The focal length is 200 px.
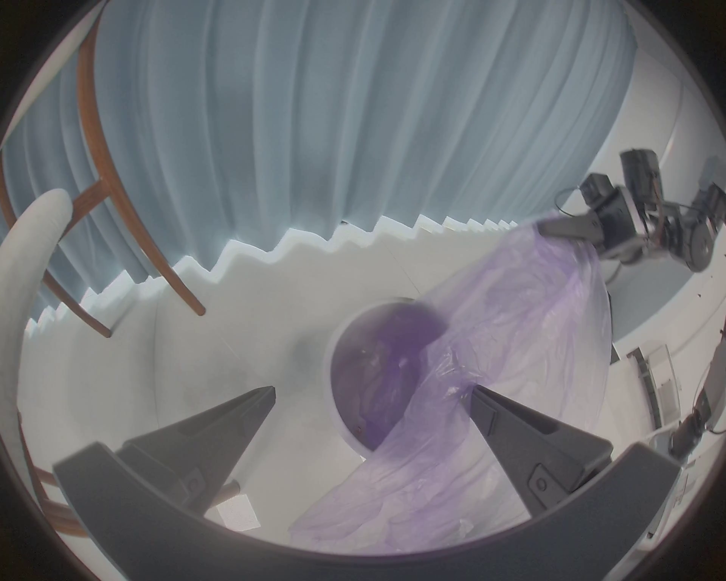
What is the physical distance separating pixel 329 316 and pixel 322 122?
0.477 m

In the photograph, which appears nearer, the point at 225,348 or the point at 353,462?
the point at 353,462

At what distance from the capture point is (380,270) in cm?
64.1

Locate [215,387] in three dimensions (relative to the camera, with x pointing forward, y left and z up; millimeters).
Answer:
(339, 323, -212)

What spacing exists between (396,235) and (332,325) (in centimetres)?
46.5

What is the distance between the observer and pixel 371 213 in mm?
630

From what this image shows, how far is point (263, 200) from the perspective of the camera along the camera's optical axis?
42.4 cm

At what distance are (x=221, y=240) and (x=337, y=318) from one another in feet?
1.340

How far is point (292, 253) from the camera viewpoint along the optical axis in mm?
595

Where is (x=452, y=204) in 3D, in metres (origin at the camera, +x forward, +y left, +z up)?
(0.785, -0.402, 0.389)

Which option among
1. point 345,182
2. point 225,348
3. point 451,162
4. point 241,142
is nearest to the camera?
point 241,142

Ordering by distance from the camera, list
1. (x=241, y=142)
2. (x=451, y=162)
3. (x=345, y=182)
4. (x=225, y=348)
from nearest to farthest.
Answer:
(x=241, y=142) → (x=225, y=348) → (x=345, y=182) → (x=451, y=162)

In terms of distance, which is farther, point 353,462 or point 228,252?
point 228,252

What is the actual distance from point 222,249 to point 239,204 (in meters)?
0.175

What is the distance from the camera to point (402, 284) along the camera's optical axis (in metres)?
0.628

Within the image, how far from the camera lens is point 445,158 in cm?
54.2

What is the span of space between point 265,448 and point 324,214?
1.960ft

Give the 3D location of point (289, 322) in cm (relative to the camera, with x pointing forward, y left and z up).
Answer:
(47.1, 18.3, -7.9)

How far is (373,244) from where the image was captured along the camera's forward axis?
70.7 cm

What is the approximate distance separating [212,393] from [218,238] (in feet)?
1.338

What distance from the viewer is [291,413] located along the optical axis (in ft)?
1.174

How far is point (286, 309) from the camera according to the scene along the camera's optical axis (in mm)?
488

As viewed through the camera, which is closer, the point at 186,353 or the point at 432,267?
the point at 186,353
